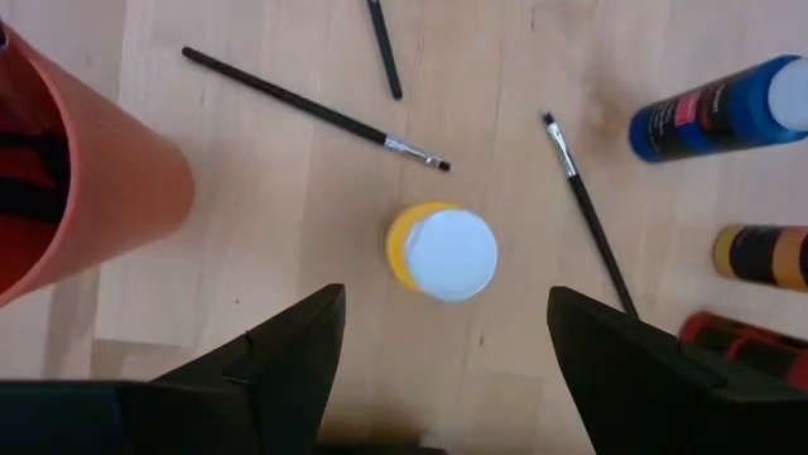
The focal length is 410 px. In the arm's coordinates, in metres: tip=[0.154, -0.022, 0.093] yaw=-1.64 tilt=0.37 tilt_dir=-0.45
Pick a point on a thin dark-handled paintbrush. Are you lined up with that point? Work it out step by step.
Thin dark-handled paintbrush: pixel (309, 108)
Going straight down, the gripper lands at: (438, 297)
Offset right in the image ≈ -0.045 m
Offset up in the image ≈ 0.080 m
Image right, in the arm's axes = (cos(yaw), sin(yaw)) = (cos(-1.64), sin(-1.64)) = (-0.069, -0.998)
Image up, in the arm's axes = (-sin(yaw), cos(yaw)) = (0.998, -0.069)
Move = offset right × image right + offset up × image up = -0.045 × (-0.069, -0.998) + 0.080 × (0.998, -0.069) = (0.083, 0.039) m
New position = tip + move = (0.154, -0.022) + (0.083, 0.039) = (0.237, 0.017) m
Distance to move = √(0.083² + 0.039²) = 0.092 m
Lined up (within 0.02 m)? 0.092 ≥ 0.02, so no
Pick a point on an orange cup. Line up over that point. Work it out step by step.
Orange cup: pixel (76, 190)
Going straight down, the gripper lands at: (438, 297)
Offset right in the image ≈ -0.090 m
Offset up in the image ≈ 0.030 m
Image right, in the arm's axes = (cos(yaw), sin(yaw)) = (cos(-1.64), sin(-1.64)) = (-0.069, -0.998)
Image up, in the arm's axes = (-sin(yaw), cos(yaw)) = (0.998, -0.069)
Move = offset right × image right + offset up × image up = -0.090 × (-0.069, -0.998) + 0.030 × (0.998, -0.069) = (0.036, 0.088) m
New position = tip + move = (0.154, -0.022) + (0.036, 0.088) = (0.190, 0.066) m
Distance to move = √(0.036² + 0.088²) = 0.095 m
Already lined up (within 0.02 m)? 0.095 ≥ 0.02, so no
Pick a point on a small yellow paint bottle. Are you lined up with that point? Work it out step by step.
Small yellow paint bottle: pixel (441, 253)
Going straight down, the gripper lands at: (438, 297)
Offset right in the image ≈ 0.001 m
Offset up in the image ≈ 0.013 m
Image right, in the arm's axes = (cos(yaw), sin(yaw)) = (cos(-1.64), sin(-1.64)) = (-0.069, -0.998)
Image up, in the arm's axes = (-sin(yaw), cos(yaw)) = (0.998, -0.069)
Move = offset right × image right + offset up × image up = 0.001 × (-0.069, -0.998) + 0.013 × (0.998, -0.069) = (0.013, -0.002) m
New position = tip + move = (0.154, -0.022) + (0.013, -0.002) = (0.167, -0.024) m
Distance to move = √(0.013² + (-0.002)²) = 0.013 m
Lined up (within 0.02 m)? 0.013 < 0.02, so yes
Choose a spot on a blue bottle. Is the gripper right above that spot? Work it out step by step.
Blue bottle: pixel (720, 113)
Going straight down, the gripper lands at: (438, 297)
Offset right in the image ≈ 0.131 m
Offset up in the image ≈ 0.068 m
Image right, in the arm's axes = (cos(yaw), sin(yaw)) = (cos(-1.64), sin(-1.64)) = (-0.069, -0.998)
Image up, in the arm's axes = (-sin(yaw), cos(yaw)) = (0.998, -0.069)
Move = offset right × image right + offset up × image up = 0.131 × (-0.069, -0.998) + 0.068 × (0.998, -0.069) = (0.059, -0.135) m
New position = tip + move = (0.154, -0.022) + (0.059, -0.135) = (0.213, -0.157) m
Distance to move = √(0.059² + (-0.135)²) = 0.147 m
Lined up (within 0.02 m)? 0.147 ≥ 0.02, so no
